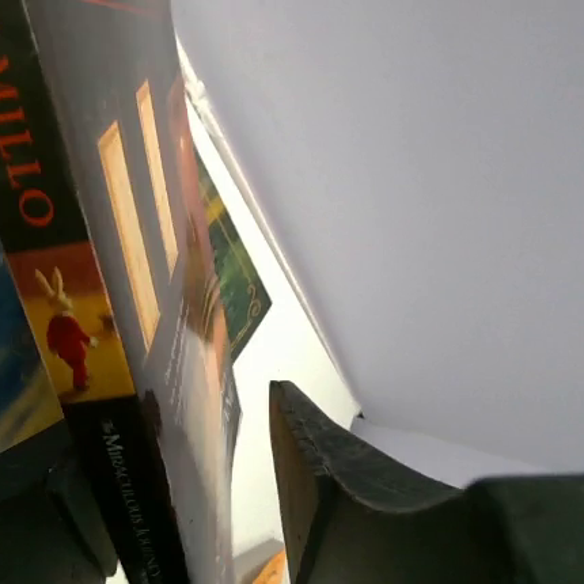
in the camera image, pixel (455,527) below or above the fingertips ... Below.
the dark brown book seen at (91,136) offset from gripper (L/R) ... 1.2 centimeters left.
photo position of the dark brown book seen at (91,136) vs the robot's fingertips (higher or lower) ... Higher.
